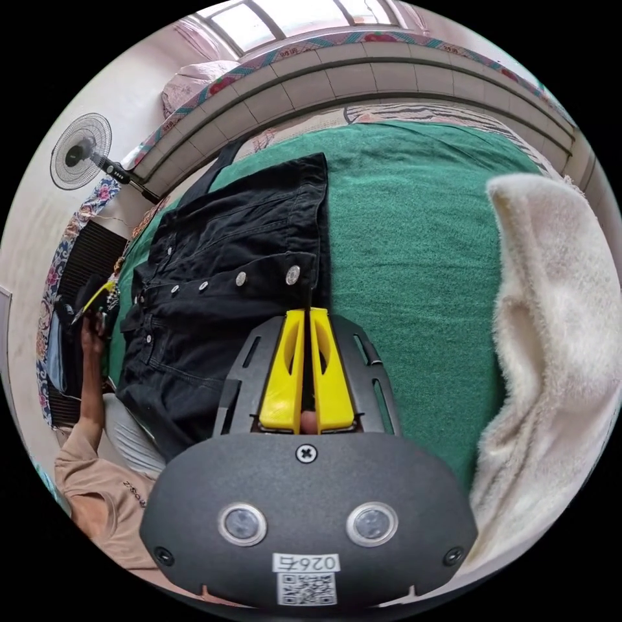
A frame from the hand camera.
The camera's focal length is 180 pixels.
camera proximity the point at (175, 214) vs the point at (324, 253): the point at (324, 253)
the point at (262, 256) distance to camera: 0.266 m
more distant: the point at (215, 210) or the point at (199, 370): the point at (215, 210)
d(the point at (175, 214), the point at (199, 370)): 0.504 m
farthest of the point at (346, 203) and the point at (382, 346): the point at (346, 203)
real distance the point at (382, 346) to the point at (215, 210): 0.458 m
